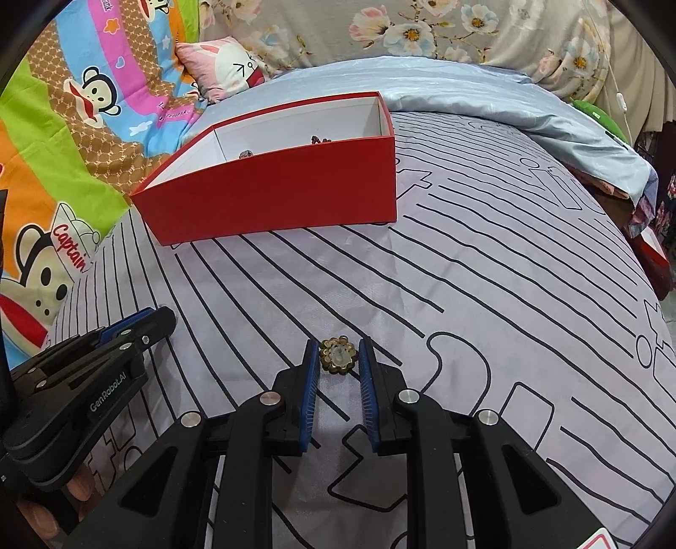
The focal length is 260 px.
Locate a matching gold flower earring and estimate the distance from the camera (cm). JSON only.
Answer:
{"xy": [336, 354], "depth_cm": 12.4}

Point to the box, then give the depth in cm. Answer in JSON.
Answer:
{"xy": [275, 198], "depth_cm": 17.4}

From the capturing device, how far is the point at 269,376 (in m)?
0.126

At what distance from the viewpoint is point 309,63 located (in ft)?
2.846

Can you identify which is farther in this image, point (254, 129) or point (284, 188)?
point (254, 129)

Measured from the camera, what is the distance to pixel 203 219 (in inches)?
7.55

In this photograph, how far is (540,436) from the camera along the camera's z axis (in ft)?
0.261

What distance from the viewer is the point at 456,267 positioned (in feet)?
0.494

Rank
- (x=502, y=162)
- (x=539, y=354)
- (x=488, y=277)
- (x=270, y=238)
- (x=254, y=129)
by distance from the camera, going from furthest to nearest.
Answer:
(x=254, y=129) > (x=502, y=162) > (x=270, y=238) > (x=488, y=277) > (x=539, y=354)

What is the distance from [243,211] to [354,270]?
0.096 metres

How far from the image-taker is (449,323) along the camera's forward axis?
129 mm

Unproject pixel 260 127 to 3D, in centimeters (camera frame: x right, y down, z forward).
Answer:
(-10.4, -20.6, 28.8)

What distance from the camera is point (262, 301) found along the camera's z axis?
0.158 meters

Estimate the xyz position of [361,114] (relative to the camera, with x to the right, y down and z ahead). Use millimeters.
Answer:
(27, -207, 270)

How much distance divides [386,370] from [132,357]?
10.7 cm

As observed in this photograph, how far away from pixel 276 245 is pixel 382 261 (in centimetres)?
7.8

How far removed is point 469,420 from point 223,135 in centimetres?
39.2

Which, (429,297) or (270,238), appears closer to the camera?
(429,297)

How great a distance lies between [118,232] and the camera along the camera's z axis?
0.273 metres
